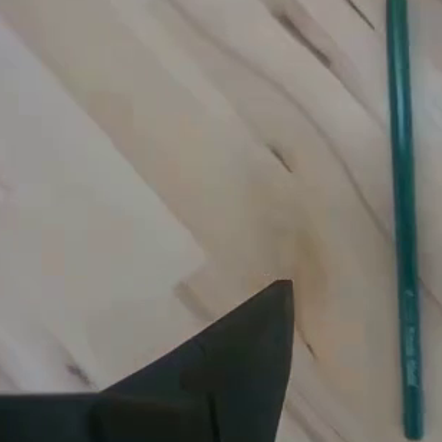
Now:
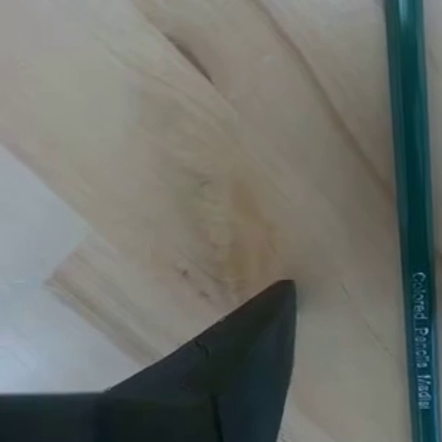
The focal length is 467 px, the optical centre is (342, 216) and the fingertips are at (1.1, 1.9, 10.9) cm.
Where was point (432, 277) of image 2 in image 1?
[417, 294]
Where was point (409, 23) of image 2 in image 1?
[405, 148]
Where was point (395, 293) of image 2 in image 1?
[392, 305]
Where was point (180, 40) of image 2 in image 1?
[274, 148]
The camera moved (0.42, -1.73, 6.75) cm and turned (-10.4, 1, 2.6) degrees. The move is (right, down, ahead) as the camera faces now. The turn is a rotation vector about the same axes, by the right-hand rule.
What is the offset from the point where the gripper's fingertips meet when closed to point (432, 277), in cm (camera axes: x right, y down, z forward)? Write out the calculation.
Match in image 1: (417, 294)
Lens distortion: small
Without the rotation = (417, 294) rotated by (10.4, -1, -2.6) degrees = (409, 205)
Parallax in y = 205 − 277 = -72 px
Pixels from centre = 205 − 216 = -11 px
Depth = (focal length × move down − pixels from centre × move ahead) / parallax = (467 × (-1.73) − (-11) × 6.75) / (-72) = (-807.91 − (-74.25)) / (-72) = -733.66 / (-72) = 10.2 cm
Right of the camera = (x − centre x) × depth / focal length = (432 − 342) × 10.2 / 467 = 2.0 cm
Down from the camera = (y − centre y) × depth / focal length = (277 − 216) × 10.2 / 467 = 1.3 cm
From the fingertips = (right, down, depth) − fingertips = (2.0, 1.3, 10.2) − (1.1, 1.9, 10.9) = (0.9, -0.6, -0.7) cm
Between the fingers? yes
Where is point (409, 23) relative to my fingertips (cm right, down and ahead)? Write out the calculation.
Match in image 1: (405, 148)
Lens distortion: small
Without the rotation = (405, 148) rotated by (10.4, -1, -2.6) degrees = (394, 56)
Parallax in y = 56 − 23 = 33 px
Pixels from centre = 56 − 216 = -160 px
Depth = (focal length × move down − pixels from centre × move ahead) / parallax = (467 × (-1.73) − (-160) × 6.75) / 33 = (-807.91 − (-1080)) / 33 = 272.09 / 33 = 8.2 cm
Right of the camera = (x − centre x) × depth / focal length = (409 − 342) × 8.2 / 467 = 1.2 cm
Down from the camera = (y − centre y) × depth / focal length = (23 − 216) × 8.2 / 467 = -3.4 cm
From the fingertips = (right, down, depth) − fingertips = (1.2, -3.4, 8.2) − (1.1, 1.9, 10.9) = (0.1, -5.3, -2.7) cm
Between the fingers? no
